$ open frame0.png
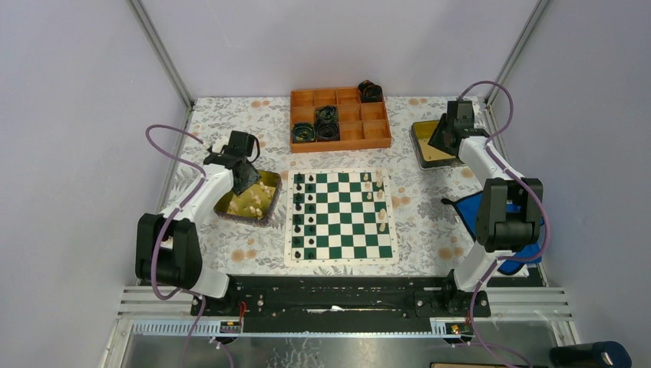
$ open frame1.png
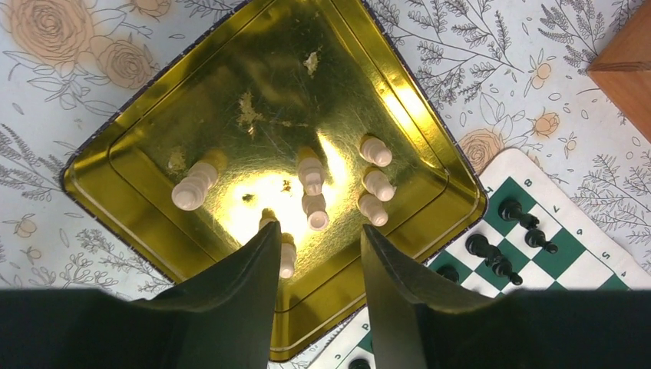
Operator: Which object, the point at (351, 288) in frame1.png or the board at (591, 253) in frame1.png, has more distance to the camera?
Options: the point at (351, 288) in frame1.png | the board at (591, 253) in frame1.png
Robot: the board at (591, 253) in frame1.png
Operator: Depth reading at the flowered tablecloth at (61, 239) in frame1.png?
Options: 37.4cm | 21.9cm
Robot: 21.9cm
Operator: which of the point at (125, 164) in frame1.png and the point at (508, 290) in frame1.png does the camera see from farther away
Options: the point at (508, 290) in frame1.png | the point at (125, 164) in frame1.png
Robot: the point at (508, 290) in frame1.png
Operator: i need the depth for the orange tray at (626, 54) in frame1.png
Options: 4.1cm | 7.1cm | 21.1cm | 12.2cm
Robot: 21.1cm
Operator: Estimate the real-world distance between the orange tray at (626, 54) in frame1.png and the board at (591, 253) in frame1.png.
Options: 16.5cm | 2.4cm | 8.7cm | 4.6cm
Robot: 16.5cm
